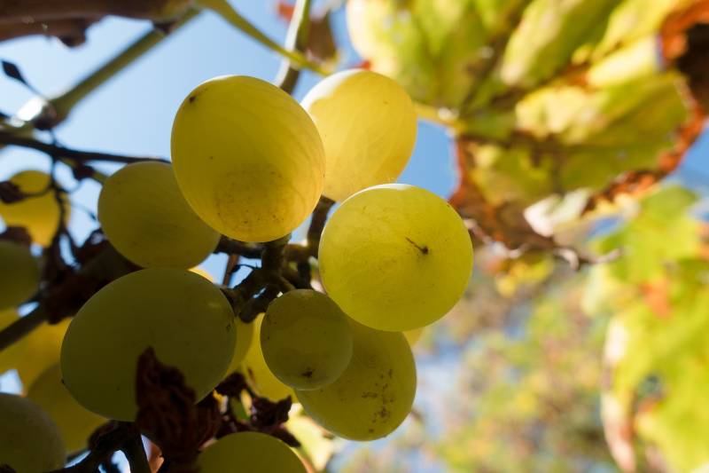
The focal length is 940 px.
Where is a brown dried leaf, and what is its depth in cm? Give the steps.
Location: (173, 410)
Endpoints: (140, 356), (197, 453)
Apparent size = √((197 − 140)² + (453 − 356)²) = 113 px
True size ≈ 1.3 cm
Depth = focal length × true size ÷ apparent size = 940 × 1.3 ÷ 113 = 10.8 cm
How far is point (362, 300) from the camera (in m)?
0.121
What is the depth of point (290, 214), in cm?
12.3
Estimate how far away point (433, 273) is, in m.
0.120
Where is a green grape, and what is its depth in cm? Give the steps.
Location: (143, 327)
Endpoints: (61, 371), (229, 305)
Apparent size = √((229 − 61)² + (371 − 305)²) = 180 px
True size ≈ 2.2 cm
Depth = focal length × true size ÷ apparent size = 940 × 2.2 ÷ 180 = 11.5 cm
